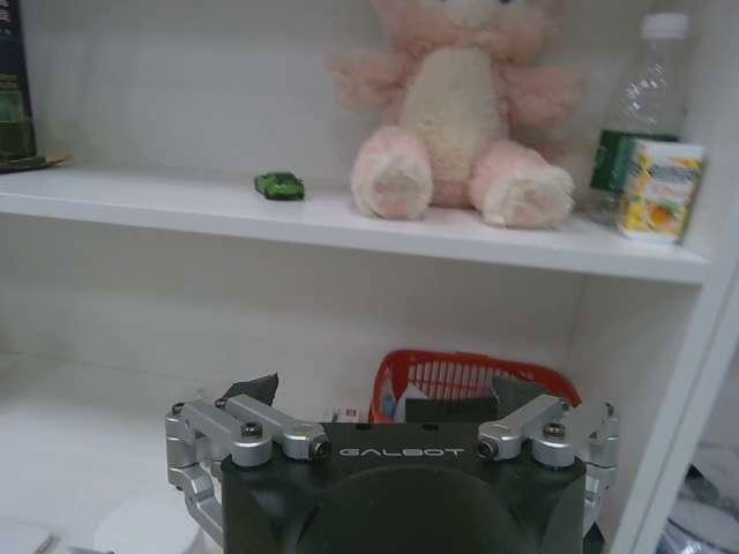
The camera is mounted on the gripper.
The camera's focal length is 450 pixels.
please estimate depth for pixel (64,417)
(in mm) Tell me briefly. I'd say 635 millimetres.
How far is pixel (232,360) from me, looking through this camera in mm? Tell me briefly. Close to 713 millimetres.
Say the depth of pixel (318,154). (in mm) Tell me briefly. The camera is 596 millimetres from pixel (318,154).
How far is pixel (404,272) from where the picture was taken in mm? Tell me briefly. Approximately 628 millimetres.
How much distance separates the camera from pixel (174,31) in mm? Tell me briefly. The depth is 574 millimetres.
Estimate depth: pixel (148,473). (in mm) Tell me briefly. The depth is 543 millimetres.
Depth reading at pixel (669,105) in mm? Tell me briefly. I'd say 389 millimetres.
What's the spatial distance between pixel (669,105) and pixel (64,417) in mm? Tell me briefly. I get 812 millimetres.
